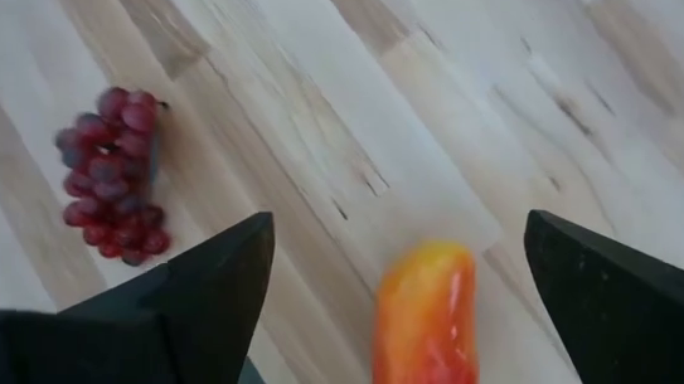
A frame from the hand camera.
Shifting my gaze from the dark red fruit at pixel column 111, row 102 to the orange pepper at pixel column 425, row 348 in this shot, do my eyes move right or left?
right
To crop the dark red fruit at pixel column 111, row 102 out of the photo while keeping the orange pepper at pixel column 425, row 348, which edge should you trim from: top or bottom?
top
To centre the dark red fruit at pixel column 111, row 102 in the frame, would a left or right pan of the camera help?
left
